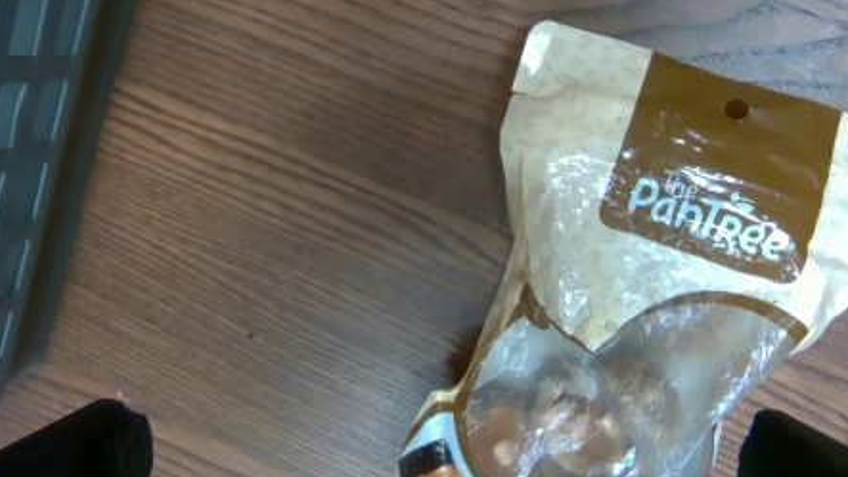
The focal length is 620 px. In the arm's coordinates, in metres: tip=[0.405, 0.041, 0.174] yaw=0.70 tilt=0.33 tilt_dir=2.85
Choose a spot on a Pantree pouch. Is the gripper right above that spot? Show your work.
Pantree pouch: at (718, 205)
Where the gripper would land: (511, 234)
Offset right in the image ≈ 0.072 m
Offset up in the image ≈ 0.017 m
Image right, in the arm's axes = (cos(yaw), sin(yaw)) = (cos(0.70), sin(0.70)) = (0.765, 0.644)
Image up, in the arm's axes = (-sin(yaw), cos(yaw)) = (-0.644, 0.765)
Move = offset right × image right + offset up × image up = 0.072 × (0.765, 0.644) + 0.017 × (-0.644, 0.765) = (0.044, 0.059) m
Goal = tip + move = (0.405, 0.041) + (0.044, 0.059) = (0.449, 0.100) m
Distance to move = √(0.044² + 0.059²) = 0.074 m
Lined up (within 0.02 m)? 0.074 ≥ 0.02, so no
